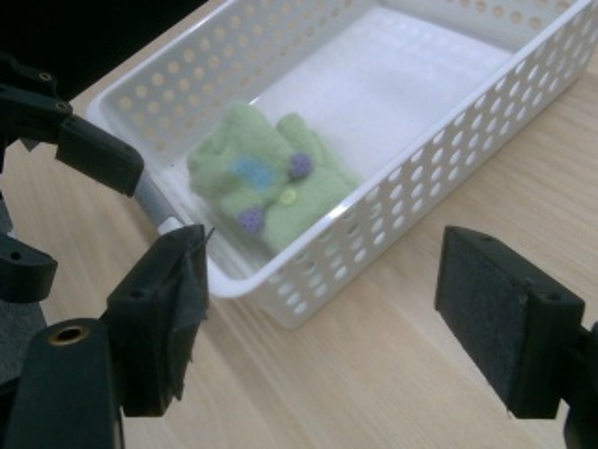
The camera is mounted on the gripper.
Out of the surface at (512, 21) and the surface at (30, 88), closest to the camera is the surface at (30, 88).
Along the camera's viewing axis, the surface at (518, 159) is 10.2 inches out.
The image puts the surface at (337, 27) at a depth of 14.4 inches.
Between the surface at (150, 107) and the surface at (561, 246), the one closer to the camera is the surface at (561, 246).
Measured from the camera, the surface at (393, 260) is 9.7 inches away.
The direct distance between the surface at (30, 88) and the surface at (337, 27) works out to 10.5 inches.
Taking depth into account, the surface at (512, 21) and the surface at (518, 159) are 4.4 inches apart.
